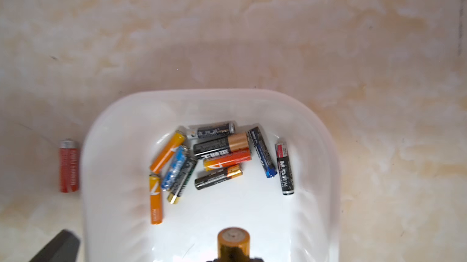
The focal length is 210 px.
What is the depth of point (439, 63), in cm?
16.8
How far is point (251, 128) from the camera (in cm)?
18.4
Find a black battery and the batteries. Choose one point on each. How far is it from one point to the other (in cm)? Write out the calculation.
Black battery: at (285, 173), depth ≈ 18.2 cm
Batteries: at (215, 156), depth ≈ 18.6 cm
Offset across the image ≈ 6.3 cm
Depth offset = 18.6 - 18.2 = 0.4 cm
Distance = sqrt(offset across the image^2 + depth offset^2) = sqrt(6.3^2 + 0.4^2) = 6.3 cm
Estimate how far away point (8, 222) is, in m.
0.228
